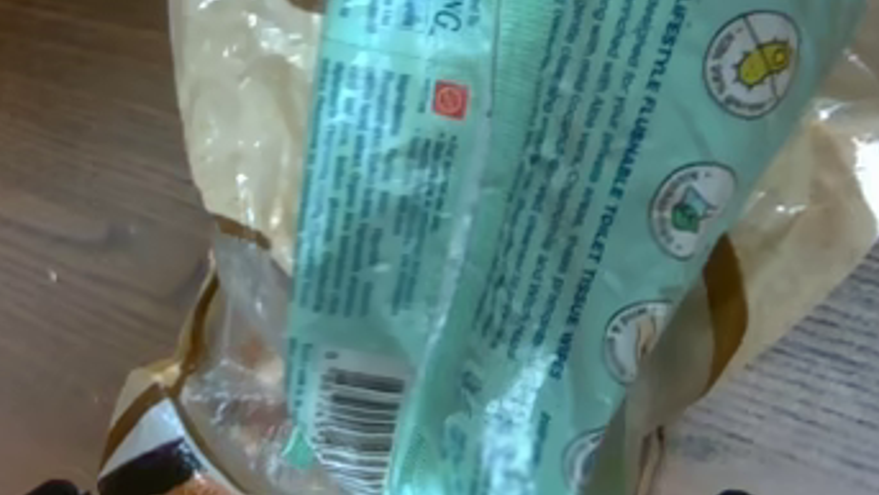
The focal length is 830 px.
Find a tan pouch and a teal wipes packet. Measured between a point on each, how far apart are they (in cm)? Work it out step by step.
Tan pouch: pixel (234, 73), depth ~ 15.6 cm
Teal wipes packet: pixel (554, 152), depth ~ 11.1 cm
Offset in the image plane ~ 5.6 cm
Depth offset = 15.6 - 11.1 = 4.5 cm
Straight-line distance = sqrt(offset in the image plane**2 + depth offset**2) = sqrt(5.6**2 + 4.5**2) = 7.2 cm
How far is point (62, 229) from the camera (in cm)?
27.1
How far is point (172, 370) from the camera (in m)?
0.202
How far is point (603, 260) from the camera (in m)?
0.110
